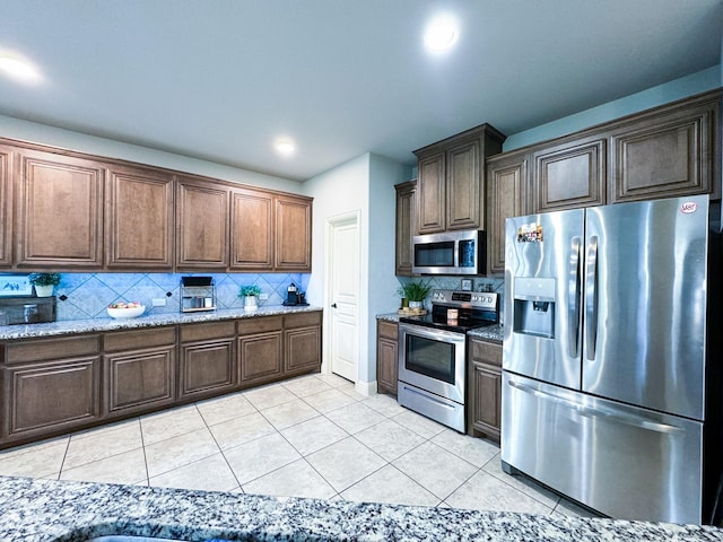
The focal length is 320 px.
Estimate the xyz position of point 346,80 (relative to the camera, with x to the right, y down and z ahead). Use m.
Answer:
(-0.11, -1.38, 2.29)

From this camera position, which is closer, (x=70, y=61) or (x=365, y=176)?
(x=70, y=61)

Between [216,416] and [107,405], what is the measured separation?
92 cm

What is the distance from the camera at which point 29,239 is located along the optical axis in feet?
8.91

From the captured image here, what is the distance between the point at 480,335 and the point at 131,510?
8.13 ft

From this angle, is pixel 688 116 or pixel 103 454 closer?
pixel 688 116

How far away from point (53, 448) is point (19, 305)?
1.33 metres

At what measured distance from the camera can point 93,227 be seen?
300 centimetres

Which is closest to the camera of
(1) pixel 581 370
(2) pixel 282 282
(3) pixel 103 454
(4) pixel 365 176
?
(1) pixel 581 370

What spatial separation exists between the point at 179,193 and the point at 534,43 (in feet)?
11.4

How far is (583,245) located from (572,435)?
1160 mm

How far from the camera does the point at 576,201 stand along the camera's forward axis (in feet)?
7.79

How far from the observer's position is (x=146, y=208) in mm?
3275

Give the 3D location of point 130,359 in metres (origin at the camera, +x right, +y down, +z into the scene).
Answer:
(-2.17, 0.83, 2.96)

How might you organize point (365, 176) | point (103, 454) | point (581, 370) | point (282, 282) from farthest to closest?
point (282, 282), point (365, 176), point (103, 454), point (581, 370)

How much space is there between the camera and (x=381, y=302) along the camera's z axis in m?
3.78

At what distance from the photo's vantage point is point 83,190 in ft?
9.67

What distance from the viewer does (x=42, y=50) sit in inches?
78.6

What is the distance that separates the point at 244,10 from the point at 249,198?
2483 millimetres

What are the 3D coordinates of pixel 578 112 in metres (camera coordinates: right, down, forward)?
(1.85, -1.35, 2.69)

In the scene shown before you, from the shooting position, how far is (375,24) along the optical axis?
70.0 inches

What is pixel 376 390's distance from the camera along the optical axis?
12.2 feet

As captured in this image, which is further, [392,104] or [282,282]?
[282,282]
